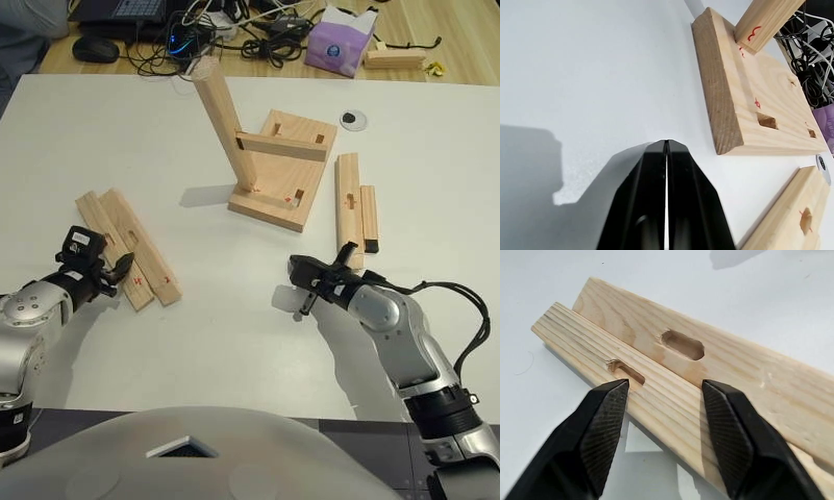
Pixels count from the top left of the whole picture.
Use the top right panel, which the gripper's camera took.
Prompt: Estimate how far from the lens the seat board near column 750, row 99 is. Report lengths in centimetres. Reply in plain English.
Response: 14.8 centimeters.

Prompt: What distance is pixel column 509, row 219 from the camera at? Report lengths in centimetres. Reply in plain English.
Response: Maybe 6.1 centimeters.

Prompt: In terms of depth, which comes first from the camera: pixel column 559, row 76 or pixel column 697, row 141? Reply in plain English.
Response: Pixel column 559, row 76 is nearer.

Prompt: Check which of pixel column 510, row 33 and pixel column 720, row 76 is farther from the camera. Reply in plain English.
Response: Pixel column 720, row 76 is further.

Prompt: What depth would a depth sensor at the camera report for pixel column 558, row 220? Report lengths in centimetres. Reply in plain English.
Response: It's about 6.9 centimeters away.

